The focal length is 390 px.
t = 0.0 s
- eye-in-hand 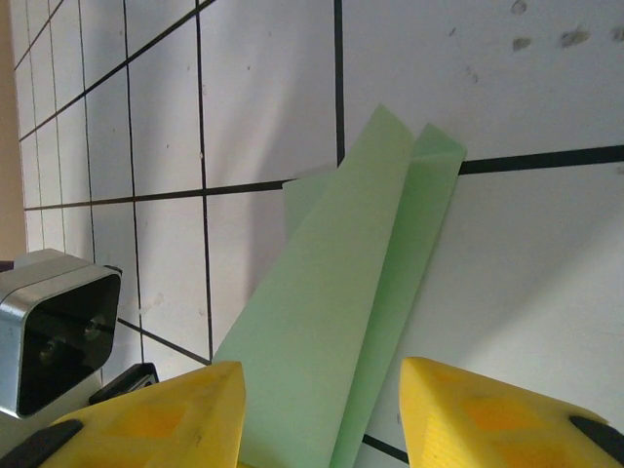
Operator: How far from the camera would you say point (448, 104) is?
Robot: 11.7cm
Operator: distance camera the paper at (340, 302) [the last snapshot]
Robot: 14.2cm
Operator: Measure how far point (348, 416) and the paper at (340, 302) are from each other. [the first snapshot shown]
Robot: 4.7cm
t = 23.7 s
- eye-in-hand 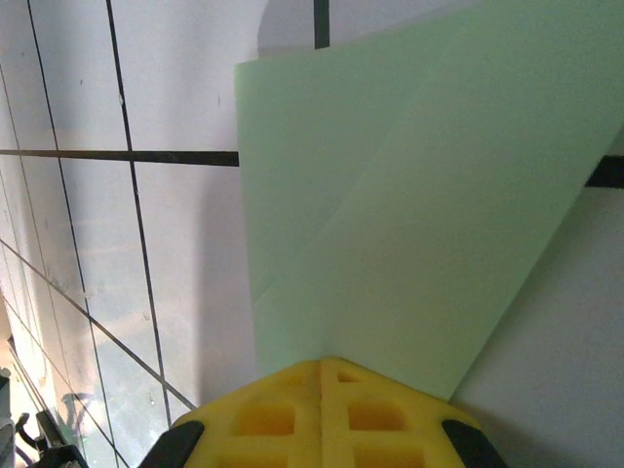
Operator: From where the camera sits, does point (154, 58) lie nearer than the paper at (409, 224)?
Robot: no
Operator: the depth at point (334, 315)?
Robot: 8.8cm
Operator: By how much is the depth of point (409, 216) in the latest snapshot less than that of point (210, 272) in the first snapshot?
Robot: 14.9cm
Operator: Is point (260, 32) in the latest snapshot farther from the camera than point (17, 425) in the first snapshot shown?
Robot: no
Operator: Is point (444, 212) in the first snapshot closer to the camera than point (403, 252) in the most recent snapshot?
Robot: no
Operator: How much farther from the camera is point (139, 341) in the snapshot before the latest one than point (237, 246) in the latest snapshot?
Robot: 18.7cm
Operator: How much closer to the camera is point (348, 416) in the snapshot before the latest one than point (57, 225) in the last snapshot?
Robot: 9.9cm
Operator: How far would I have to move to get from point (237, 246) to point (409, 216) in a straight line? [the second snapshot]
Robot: 5.6cm
